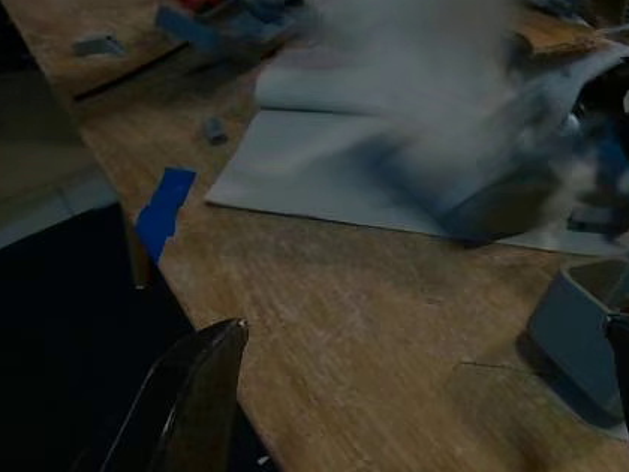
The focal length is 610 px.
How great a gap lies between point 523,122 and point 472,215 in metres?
0.046

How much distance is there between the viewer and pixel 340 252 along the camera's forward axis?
0.245 metres

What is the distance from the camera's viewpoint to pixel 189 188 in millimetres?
290

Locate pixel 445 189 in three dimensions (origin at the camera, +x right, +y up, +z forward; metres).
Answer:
(0.056, 0.020, 0.257)

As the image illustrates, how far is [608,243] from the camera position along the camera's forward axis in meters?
0.232

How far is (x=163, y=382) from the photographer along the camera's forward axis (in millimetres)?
84

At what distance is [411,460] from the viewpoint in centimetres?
18.0

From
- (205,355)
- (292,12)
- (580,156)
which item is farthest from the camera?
(292,12)

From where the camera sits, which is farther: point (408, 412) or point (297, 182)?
point (297, 182)

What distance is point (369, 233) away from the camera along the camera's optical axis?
250mm

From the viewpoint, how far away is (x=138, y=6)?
17.75 inches

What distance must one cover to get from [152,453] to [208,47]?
33.0 cm

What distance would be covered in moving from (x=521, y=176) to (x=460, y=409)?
0.356 ft

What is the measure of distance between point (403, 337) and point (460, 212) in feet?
0.216

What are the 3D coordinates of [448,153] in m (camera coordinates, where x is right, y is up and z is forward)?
(0.060, 0.037, 0.269)

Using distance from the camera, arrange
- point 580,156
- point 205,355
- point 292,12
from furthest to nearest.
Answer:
point 292,12
point 580,156
point 205,355

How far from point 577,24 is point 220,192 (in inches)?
7.03

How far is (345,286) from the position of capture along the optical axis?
0.762ft

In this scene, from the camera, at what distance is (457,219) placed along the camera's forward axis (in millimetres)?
248

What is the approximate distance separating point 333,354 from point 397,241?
0.189 feet

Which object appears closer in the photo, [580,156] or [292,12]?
[580,156]

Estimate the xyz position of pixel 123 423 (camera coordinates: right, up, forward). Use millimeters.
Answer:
(-23, -23, 78)

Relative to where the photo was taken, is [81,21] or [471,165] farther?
[81,21]
